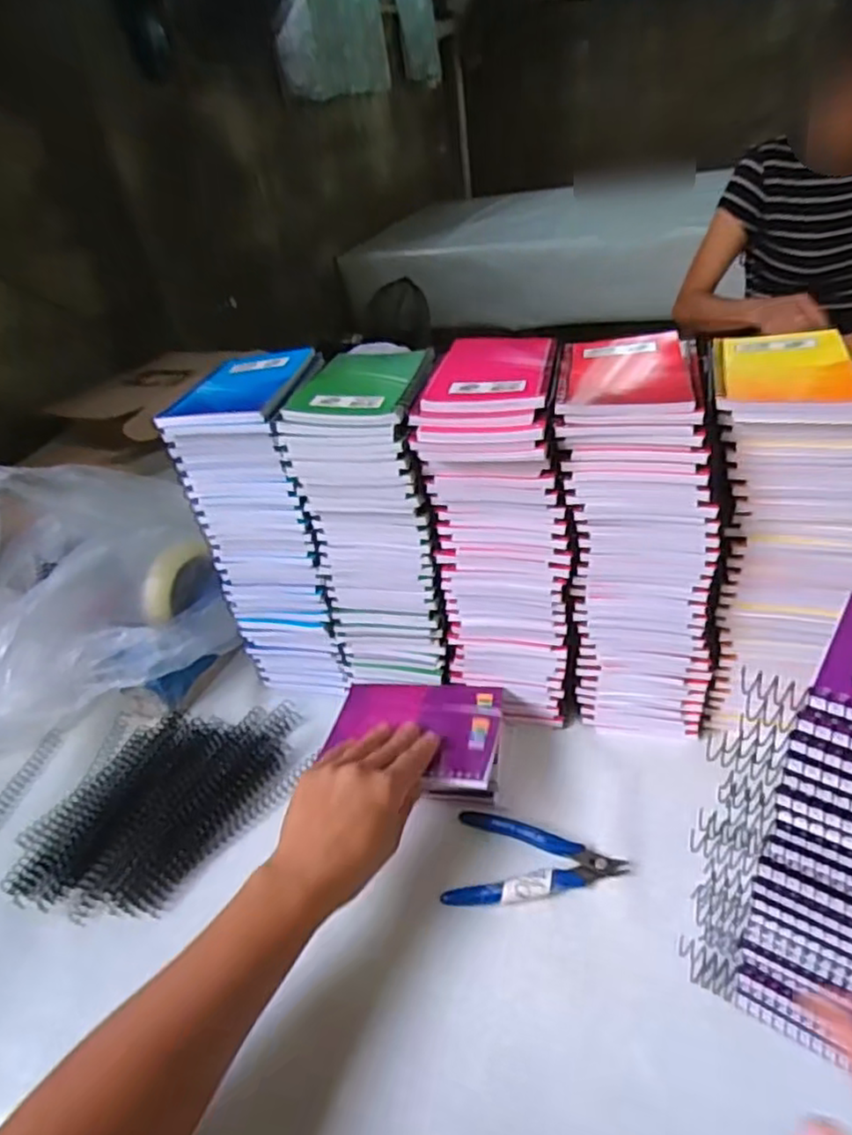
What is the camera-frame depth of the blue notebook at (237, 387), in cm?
51.6
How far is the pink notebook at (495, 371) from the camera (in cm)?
48.0
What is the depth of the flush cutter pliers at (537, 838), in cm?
46.2
